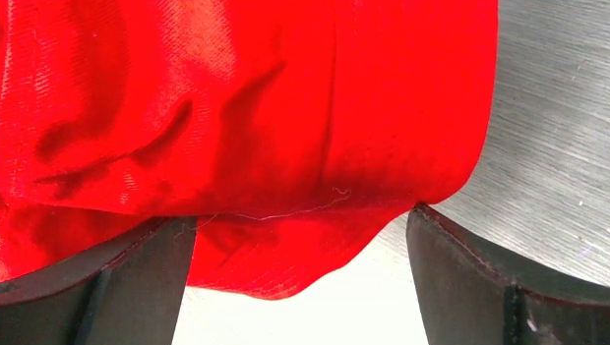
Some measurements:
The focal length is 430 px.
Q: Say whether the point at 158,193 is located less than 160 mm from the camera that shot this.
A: yes
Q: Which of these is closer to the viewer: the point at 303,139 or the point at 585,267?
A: the point at 303,139
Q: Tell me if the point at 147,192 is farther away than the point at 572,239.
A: no
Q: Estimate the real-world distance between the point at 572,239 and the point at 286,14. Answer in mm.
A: 234 mm
